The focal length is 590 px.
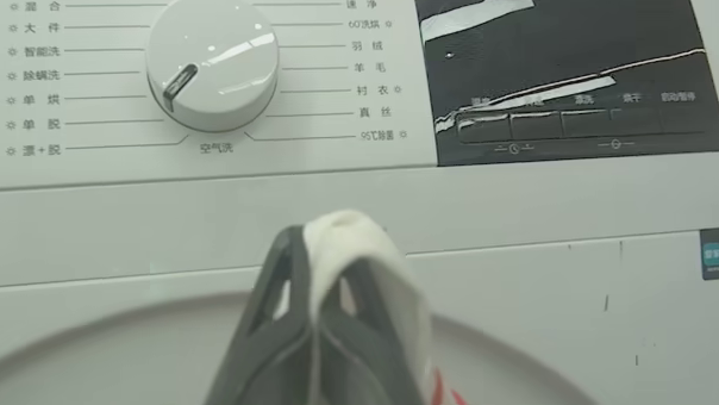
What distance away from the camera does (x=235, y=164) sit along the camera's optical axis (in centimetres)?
25.0

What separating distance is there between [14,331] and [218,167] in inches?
4.16

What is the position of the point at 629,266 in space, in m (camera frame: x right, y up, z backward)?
(0.129, -0.031, -0.287)

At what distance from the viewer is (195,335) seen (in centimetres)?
25.6

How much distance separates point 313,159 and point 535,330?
0.130 metres

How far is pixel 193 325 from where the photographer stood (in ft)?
0.834

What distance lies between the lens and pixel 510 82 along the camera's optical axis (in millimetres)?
282

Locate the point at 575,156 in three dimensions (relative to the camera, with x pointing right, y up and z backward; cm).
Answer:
(10.2, 2.2, -28.4)

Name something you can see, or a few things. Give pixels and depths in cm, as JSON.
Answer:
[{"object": "dial", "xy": [211, 61], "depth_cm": 23.5}]

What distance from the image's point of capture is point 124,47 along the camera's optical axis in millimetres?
247

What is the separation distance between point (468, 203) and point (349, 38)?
3.64 inches

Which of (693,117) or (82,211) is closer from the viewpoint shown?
(82,211)

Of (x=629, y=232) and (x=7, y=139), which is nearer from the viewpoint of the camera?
(x=7, y=139)

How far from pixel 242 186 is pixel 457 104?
0.348ft

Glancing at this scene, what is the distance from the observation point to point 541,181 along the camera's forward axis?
0.916ft

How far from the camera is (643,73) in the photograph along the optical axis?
0.298 meters

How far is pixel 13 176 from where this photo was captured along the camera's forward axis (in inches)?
9.11
